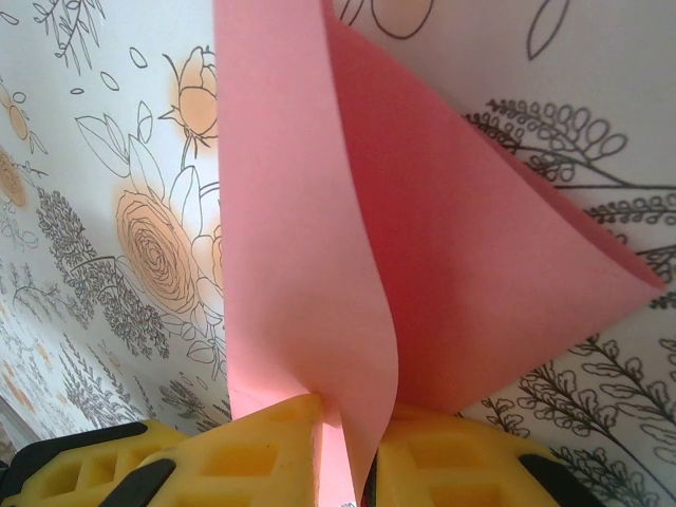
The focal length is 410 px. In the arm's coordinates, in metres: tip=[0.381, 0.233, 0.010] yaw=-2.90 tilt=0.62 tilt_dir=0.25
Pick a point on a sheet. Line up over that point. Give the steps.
Sheet: at (307, 211)
Spot straight below the gripper: (346, 410)
Offset right in the picture ≈ -0.005 m
Offset up in the picture ≈ 0.048 m
Picture right, in the arm's axes = (cos(yaw), sin(yaw)) = (cos(-2.90), sin(-2.90)) = (-0.971, -0.239)
Picture up, in the arm's axes = (-sin(yaw), cos(yaw)) = (0.239, -0.971)
Move = offset right × picture right + offset up × picture up = -0.005 × (-0.971, -0.239) + 0.048 × (0.239, -0.971) = (0.016, -0.045) m
New position = tip + move = (0.381, 0.233) + (0.016, -0.045) = (0.397, 0.188) m
Distance to move = √(0.016² + (-0.045)²) = 0.048 m
Lined up before the move (within 0.02 m)? 0.048 ≥ 0.02, so no
